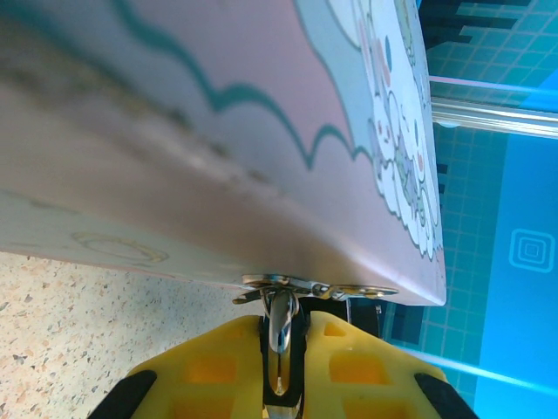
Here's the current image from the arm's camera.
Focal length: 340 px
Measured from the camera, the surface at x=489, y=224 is 67.9 centimetres away.
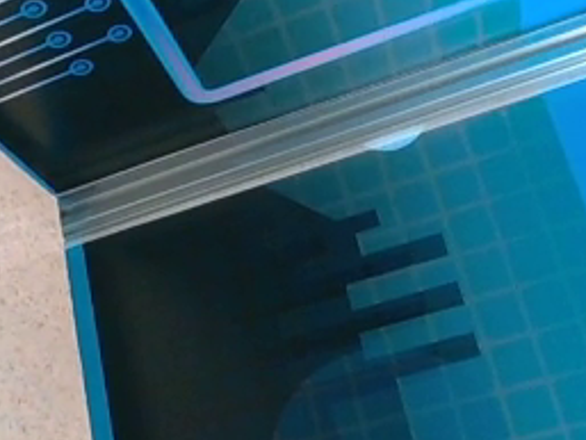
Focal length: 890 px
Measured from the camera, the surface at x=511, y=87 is 77.0 centimetres away.
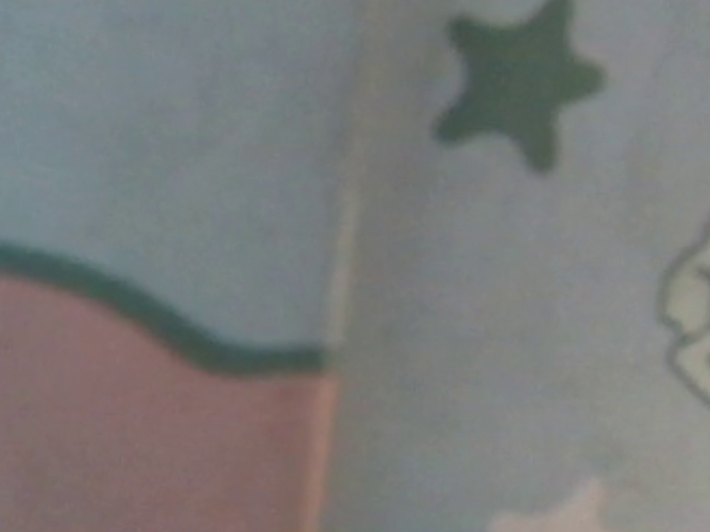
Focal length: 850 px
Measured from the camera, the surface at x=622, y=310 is 6.0 centimetres away.
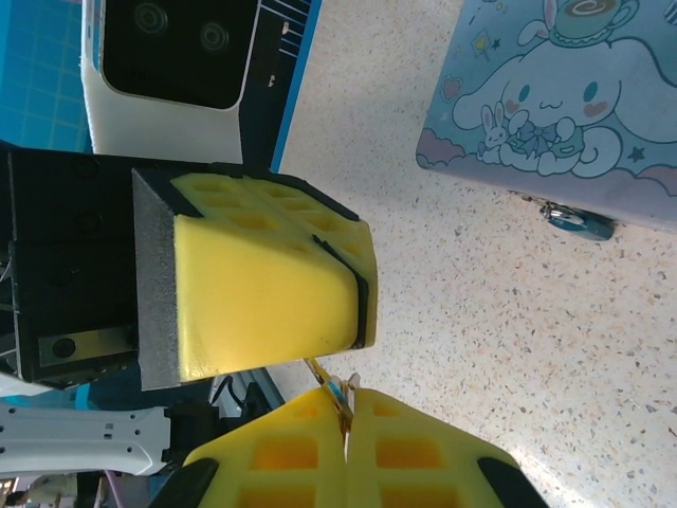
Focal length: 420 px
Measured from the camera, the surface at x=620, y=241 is 22.3 centimetres away.
